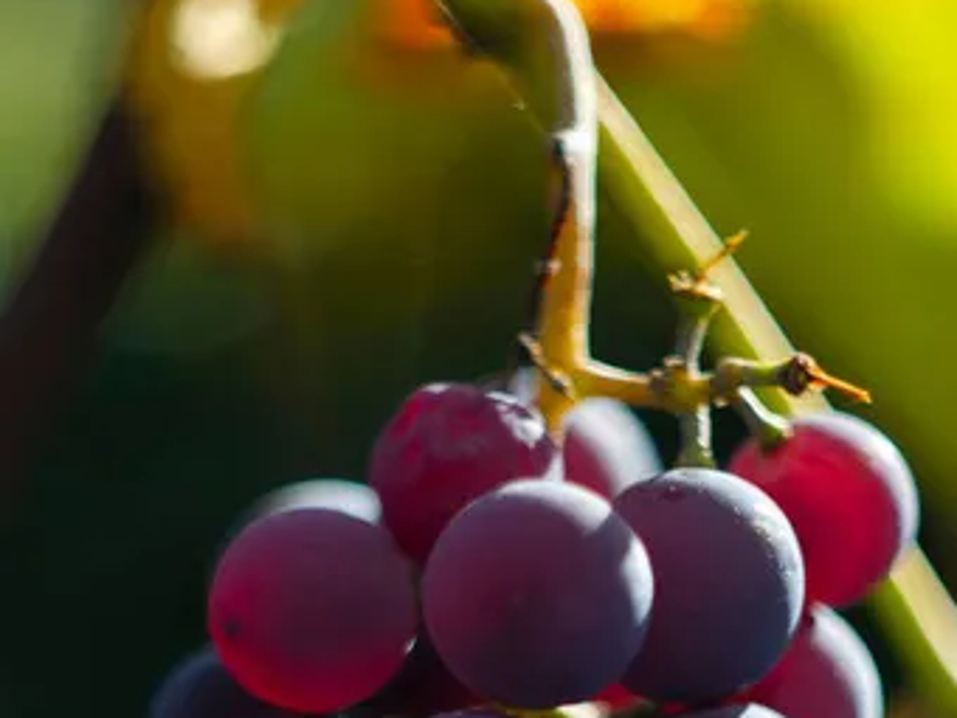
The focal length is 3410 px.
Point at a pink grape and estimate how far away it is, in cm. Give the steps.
Position in the image: (840, 502)
Endpoints: (800, 420), (879, 581)
Size in pixels = √((879 - 800)² + (581 - 420)²) = 179 px
Real size ≈ 1.3 cm
Distance = focal length · real size / size in pixels = 3410 · 1.3 / 179 = 24.8 cm
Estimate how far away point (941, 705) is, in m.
0.282
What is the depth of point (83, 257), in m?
0.314
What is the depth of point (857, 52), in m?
0.315
